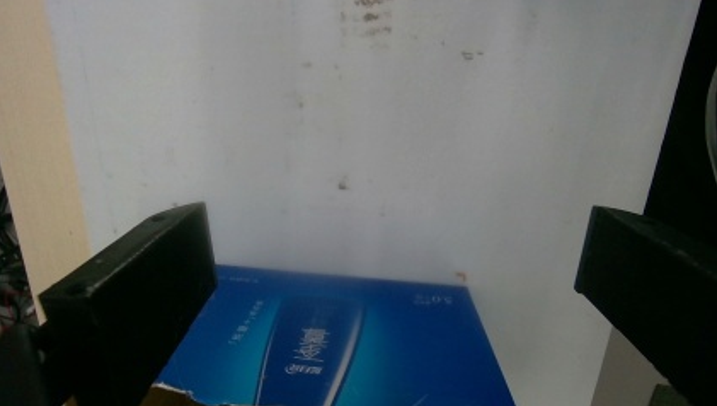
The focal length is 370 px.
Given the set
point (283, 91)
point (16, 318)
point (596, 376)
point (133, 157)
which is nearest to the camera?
point (283, 91)

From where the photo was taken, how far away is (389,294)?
31.1cm

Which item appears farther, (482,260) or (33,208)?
(33,208)

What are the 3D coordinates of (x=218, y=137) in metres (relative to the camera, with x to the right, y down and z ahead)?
(-0.118, -0.056, 0.311)

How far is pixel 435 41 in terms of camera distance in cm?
28.1

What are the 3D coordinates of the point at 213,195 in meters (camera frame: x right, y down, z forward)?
(-0.128, -0.007, 0.325)

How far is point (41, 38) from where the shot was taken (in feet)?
0.99

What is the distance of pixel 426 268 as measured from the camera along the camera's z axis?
331 mm

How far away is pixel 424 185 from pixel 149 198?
246mm

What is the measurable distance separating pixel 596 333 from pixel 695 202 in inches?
5.54

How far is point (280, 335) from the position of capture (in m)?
0.25

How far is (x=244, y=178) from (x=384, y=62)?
0.15 m

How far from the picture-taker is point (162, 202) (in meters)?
0.33

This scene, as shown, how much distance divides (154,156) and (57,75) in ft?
0.34

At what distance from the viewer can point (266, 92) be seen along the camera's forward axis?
29.9 cm

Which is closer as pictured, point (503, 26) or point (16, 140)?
point (503, 26)

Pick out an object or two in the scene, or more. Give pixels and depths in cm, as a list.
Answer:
- blue box (338, 348): 23.9 cm

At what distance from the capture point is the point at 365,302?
0.29 meters
